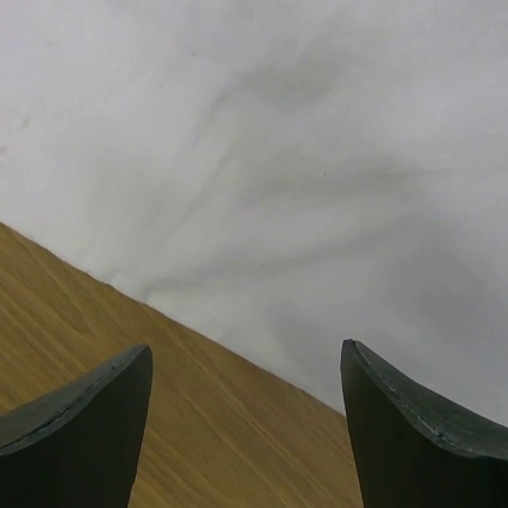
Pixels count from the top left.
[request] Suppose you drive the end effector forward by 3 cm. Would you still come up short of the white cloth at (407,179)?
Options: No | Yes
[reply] Yes
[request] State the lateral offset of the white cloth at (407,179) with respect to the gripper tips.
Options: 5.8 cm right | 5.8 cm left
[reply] 5.8 cm right
